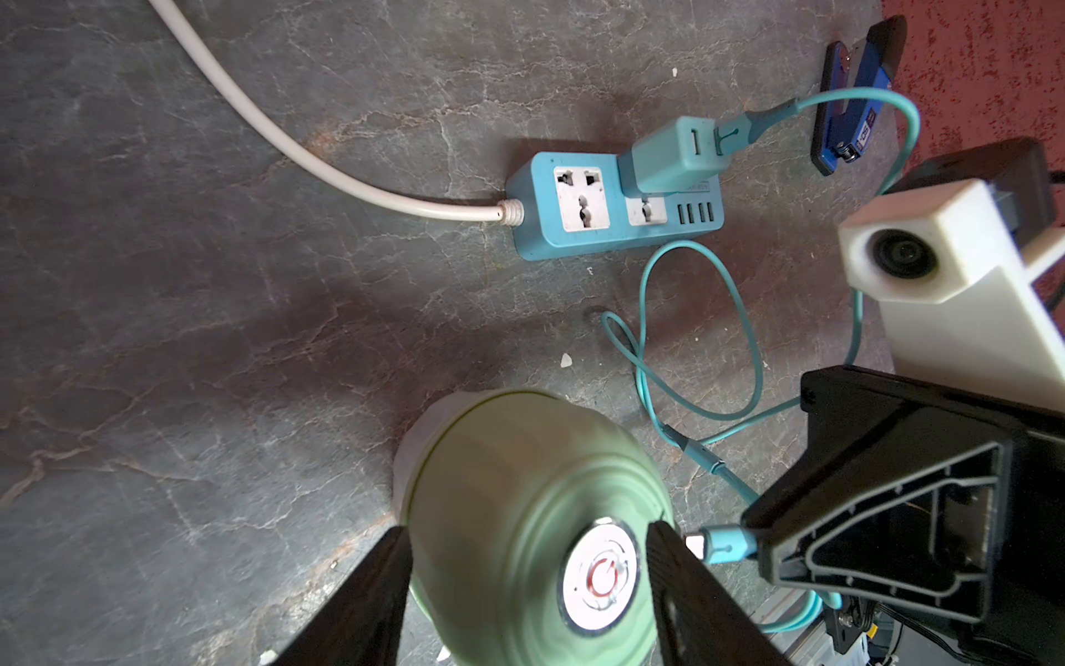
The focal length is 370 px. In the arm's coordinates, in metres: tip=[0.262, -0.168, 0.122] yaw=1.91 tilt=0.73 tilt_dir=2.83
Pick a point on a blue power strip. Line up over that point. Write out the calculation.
Blue power strip: pixel (582, 218)
Going straight down, the gripper lands at: (529, 541)
Offset right in the image ≈ 0.080 m
Offset up in the image ≈ 0.120 m
Image right, in the arm's axes = (cos(yaw), sin(yaw)) = (cos(1.91), sin(1.91)) = (-0.333, 0.943)
Image up, in the arm's axes = (-sin(yaw), cos(yaw)) = (-0.943, -0.333)
Move = offset right * image right + offset up * image up = 0.080 * (-0.333, 0.943) + 0.120 * (-0.943, -0.333) = (-0.140, 0.035) m
New position = tip + move = (0.262, -0.168) + (-0.140, 0.035) = (0.122, -0.133) m
Distance to move = sqrt((-0.140)^2 + 0.035^2) = 0.144 m
Already lined up (within 0.02 m)? 0.144 >= 0.02, so no
